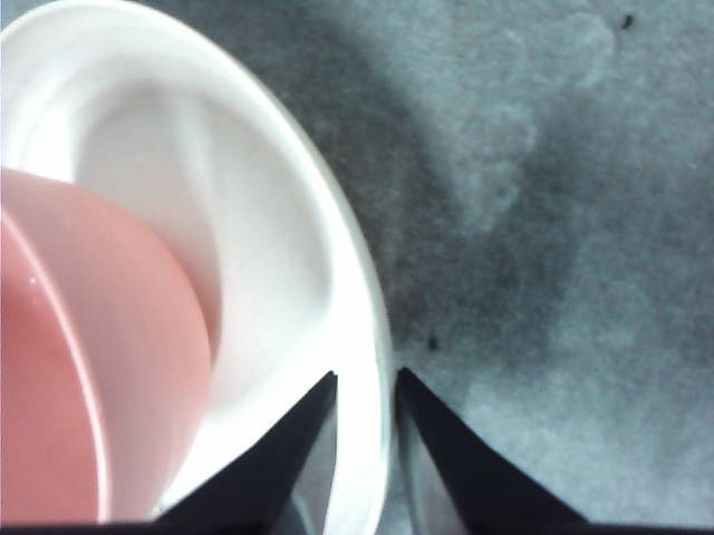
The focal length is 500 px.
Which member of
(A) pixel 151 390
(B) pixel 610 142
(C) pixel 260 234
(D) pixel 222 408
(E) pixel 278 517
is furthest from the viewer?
(D) pixel 222 408

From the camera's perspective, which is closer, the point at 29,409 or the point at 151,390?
the point at 151,390

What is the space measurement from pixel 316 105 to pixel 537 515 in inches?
4.25

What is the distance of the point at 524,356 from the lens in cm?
12.1

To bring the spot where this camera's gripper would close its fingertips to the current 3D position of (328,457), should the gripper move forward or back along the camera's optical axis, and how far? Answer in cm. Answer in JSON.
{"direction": "back", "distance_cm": 1.9}

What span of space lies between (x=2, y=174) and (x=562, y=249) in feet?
0.450

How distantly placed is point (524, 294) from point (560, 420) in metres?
0.031

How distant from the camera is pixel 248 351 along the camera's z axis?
0.167 metres

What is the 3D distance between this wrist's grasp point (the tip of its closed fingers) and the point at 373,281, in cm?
2.8

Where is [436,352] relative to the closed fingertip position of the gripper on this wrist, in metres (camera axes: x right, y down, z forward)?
(0.018, -0.007, 0.009)

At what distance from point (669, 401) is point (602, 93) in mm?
66

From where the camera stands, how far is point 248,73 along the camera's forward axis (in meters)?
0.142

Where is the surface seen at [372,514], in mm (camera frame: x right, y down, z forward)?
(2, 70, 143)

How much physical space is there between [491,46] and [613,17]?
0.079 ft

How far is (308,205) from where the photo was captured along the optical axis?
0.466ft

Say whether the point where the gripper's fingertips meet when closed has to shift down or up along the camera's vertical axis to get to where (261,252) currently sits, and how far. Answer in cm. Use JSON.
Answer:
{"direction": "up", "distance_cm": 3.4}

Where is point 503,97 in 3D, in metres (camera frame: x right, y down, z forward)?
(0.030, -0.037, 0.111)

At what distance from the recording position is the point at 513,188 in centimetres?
11.4

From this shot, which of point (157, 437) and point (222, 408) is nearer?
point (157, 437)

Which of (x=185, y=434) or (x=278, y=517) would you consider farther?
(x=185, y=434)

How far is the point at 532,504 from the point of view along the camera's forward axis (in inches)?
2.73

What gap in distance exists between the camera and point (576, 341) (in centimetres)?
11.4

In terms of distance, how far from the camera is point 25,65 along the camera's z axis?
6.80 inches

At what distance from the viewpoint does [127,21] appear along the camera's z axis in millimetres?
150

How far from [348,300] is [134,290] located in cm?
5.6

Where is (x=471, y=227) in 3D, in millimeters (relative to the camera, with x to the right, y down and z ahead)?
(25, -9, 121)

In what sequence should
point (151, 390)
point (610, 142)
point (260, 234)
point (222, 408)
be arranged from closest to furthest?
point (610, 142) < point (151, 390) < point (260, 234) < point (222, 408)
